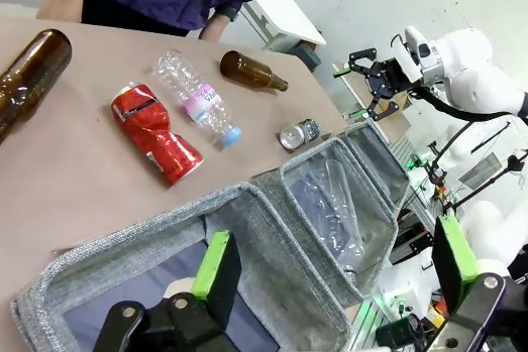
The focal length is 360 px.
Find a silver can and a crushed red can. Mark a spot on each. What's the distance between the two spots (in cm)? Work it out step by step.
Silver can: pixel (306, 131), depth ≈ 74.6 cm
Crushed red can: pixel (139, 113), depth ≈ 40.0 cm
Difference in the image plane ≈ 20.9 cm
Depth difference = 74.6 − 40.0 = 34.6 cm
Distance = √(difference in the image plane² + depth difference²) = √(20.9² + 34.6²) = 40.4 cm
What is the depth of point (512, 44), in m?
3.14
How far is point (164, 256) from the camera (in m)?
0.35
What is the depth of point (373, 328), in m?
0.85
